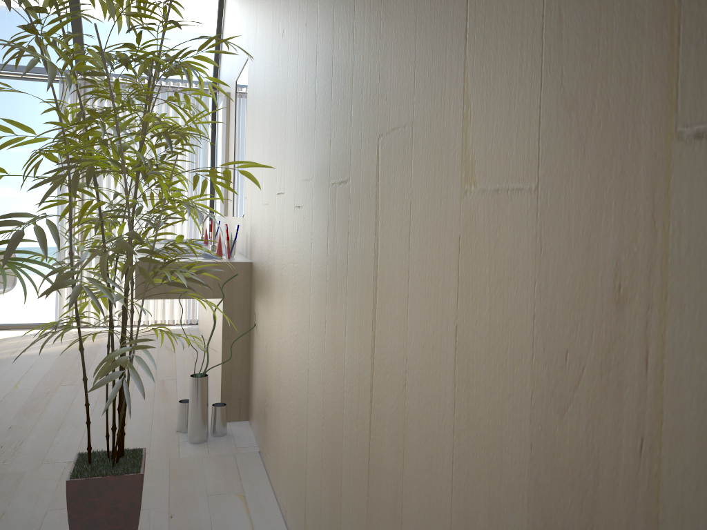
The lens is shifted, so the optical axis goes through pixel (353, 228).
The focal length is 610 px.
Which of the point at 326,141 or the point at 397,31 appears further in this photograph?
the point at 326,141

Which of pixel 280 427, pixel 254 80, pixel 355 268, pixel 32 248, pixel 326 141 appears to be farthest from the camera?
pixel 32 248

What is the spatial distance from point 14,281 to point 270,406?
3.18 m

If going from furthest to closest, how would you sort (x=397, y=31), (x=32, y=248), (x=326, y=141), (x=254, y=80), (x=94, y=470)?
1. (x=32, y=248)
2. (x=254, y=80)
3. (x=94, y=470)
4. (x=326, y=141)
5. (x=397, y=31)

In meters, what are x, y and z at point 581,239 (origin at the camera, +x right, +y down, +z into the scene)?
(0.22, 0.01, 0.60)

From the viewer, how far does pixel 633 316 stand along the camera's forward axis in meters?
0.53

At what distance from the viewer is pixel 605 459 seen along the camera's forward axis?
56cm

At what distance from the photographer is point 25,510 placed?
204 cm

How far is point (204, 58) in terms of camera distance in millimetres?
1839

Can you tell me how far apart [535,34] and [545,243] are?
0.23 meters

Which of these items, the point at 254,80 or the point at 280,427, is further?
the point at 254,80

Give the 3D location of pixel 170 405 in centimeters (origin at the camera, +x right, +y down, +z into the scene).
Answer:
(-95, 92, 317)

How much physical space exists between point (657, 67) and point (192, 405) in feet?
8.26

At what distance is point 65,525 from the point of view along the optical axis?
1.95m

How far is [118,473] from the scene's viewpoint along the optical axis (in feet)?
5.67

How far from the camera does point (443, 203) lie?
2.95ft

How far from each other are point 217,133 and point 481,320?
16.1 ft

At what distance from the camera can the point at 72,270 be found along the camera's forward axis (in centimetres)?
166

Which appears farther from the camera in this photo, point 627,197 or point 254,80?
point 254,80

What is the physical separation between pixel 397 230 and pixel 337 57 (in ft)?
1.99

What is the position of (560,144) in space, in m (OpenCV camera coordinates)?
(0.21, -0.09, 0.63)

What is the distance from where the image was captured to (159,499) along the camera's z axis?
2136mm

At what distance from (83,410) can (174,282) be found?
1.71 m
